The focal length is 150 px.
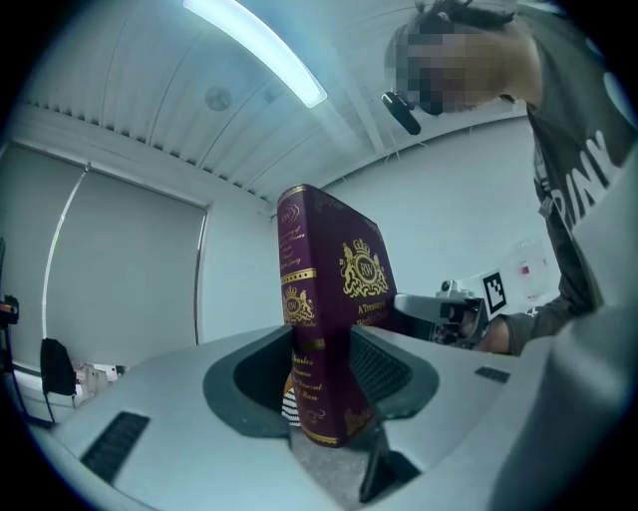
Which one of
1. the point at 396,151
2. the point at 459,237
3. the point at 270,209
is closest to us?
the point at 459,237

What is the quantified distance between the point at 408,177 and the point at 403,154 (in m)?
0.358

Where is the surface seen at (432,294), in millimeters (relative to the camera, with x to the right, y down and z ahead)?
(1010, 371, 1164)

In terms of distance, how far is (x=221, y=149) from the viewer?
52.86 inches

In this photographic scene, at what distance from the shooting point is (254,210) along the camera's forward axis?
7.317 feet

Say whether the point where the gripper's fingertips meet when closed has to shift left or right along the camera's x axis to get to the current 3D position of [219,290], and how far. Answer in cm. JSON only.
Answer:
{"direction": "left", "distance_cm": 122.2}

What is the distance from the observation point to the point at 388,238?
1.494m

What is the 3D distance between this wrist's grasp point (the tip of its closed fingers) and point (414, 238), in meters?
1.549

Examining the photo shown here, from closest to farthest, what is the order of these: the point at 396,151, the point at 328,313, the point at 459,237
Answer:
1. the point at 328,313
2. the point at 459,237
3. the point at 396,151

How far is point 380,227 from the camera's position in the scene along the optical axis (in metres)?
1.558

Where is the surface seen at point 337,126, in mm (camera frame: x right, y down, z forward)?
(177, -1375, 1327)

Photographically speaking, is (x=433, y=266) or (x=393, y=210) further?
(x=393, y=210)

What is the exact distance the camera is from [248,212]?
84.32 inches

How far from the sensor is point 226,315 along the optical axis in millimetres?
1584

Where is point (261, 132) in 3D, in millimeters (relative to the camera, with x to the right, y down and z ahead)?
(-628, -1293, 1279)

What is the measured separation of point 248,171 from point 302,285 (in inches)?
87.26

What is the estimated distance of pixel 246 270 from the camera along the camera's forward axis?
1952 millimetres

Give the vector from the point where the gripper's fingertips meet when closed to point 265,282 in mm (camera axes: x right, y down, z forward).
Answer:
(-842, 382, 2064)

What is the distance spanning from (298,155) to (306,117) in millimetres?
493

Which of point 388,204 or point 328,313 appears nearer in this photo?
point 328,313

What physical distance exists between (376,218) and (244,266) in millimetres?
1793

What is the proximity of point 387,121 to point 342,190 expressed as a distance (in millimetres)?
995

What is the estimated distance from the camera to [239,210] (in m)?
2.011

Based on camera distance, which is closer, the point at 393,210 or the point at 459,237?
the point at 459,237

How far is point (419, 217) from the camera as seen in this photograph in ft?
4.401

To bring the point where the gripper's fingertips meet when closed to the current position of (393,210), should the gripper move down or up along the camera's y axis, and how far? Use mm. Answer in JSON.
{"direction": "up", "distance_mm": 531}

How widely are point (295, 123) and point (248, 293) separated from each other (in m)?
2.126
